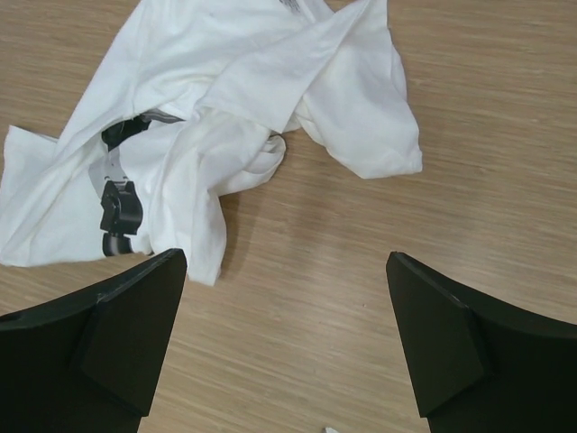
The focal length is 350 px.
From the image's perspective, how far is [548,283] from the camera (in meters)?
0.297

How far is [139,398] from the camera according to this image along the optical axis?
0.351 feet

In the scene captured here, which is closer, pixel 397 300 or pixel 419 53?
pixel 397 300

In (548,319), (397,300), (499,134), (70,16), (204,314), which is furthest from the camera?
(70,16)

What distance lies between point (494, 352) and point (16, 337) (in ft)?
0.294

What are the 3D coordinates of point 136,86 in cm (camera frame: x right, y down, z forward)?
(-15.6, -13.2, 35.7)

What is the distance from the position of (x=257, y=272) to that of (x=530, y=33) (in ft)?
1.062

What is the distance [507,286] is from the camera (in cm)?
30.4

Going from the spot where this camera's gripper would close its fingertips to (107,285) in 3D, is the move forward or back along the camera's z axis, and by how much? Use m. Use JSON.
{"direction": "back", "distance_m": 0.049}

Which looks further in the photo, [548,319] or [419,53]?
[419,53]

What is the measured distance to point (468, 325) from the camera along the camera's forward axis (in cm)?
8.2

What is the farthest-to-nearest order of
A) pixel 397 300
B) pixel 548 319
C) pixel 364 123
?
pixel 364 123 > pixel 397 300 > pixel 548 319

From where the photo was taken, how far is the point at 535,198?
0.298 metres

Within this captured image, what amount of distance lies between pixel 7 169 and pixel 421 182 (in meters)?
0.471

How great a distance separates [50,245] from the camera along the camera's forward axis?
38.0cm

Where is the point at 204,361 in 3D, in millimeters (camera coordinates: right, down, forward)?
(-90, 152, 369)

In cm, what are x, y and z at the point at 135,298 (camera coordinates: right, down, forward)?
(-4.5, 2.4, 10.3)

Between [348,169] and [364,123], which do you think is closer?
[364,123]

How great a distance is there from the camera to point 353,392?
1.100 ft

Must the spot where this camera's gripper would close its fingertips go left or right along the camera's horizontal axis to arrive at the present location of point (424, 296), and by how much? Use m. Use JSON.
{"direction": "right", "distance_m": 0.044}

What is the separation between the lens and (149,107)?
0.358m

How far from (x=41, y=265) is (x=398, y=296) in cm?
41.1

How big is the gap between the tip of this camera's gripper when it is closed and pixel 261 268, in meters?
0.209

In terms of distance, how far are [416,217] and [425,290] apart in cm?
22.6

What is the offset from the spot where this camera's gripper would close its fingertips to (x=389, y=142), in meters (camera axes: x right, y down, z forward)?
(0.083, -0.077, 0.132)

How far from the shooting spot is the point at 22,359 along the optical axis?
0.060 meters

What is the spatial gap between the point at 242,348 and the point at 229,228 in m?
0.123
